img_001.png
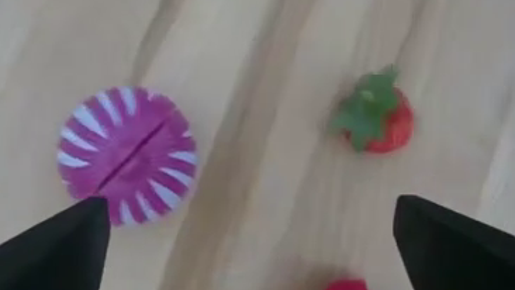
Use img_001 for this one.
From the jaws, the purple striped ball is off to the left as seen in the photo.
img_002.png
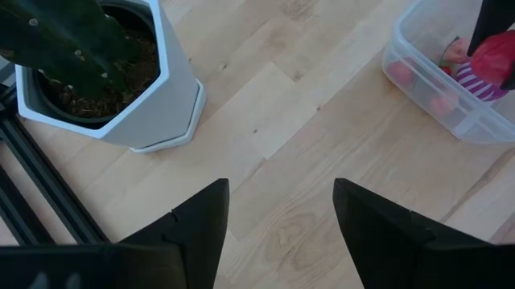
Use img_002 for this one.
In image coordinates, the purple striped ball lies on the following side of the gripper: right.
